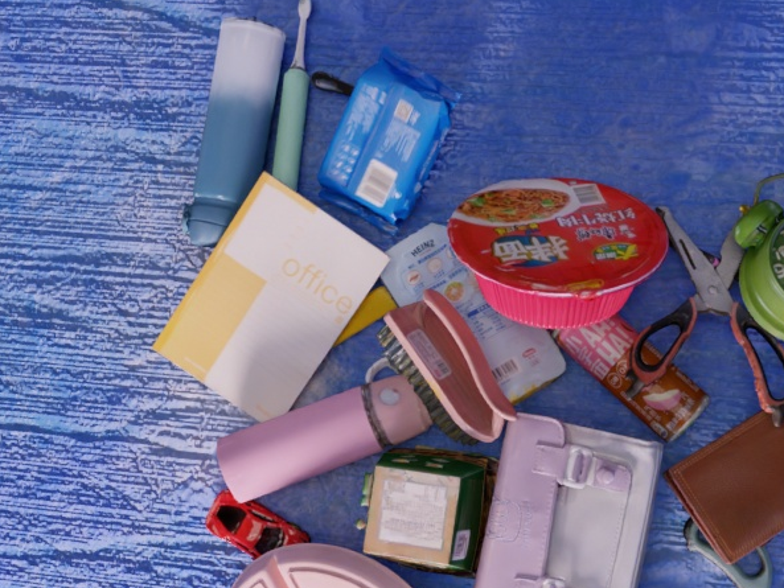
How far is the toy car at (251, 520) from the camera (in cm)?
116.1
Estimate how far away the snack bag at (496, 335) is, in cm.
113.4
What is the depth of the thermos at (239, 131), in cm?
117.3
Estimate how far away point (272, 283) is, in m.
1.145
